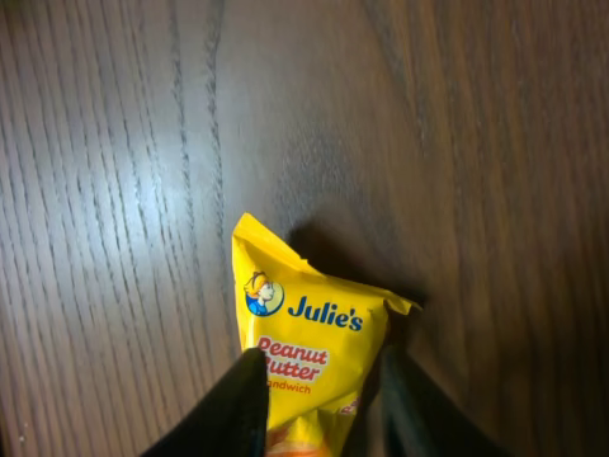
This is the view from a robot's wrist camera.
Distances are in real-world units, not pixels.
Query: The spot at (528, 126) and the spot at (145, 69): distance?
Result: around 14.5 cm
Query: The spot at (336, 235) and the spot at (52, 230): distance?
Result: around 11.9 cm
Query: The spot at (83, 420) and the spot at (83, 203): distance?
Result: around 9.2 cm
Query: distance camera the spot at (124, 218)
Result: around 16.9 cm
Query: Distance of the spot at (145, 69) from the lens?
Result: around 16.3 cm
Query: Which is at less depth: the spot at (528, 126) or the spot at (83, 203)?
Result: the spot at (528, 126)
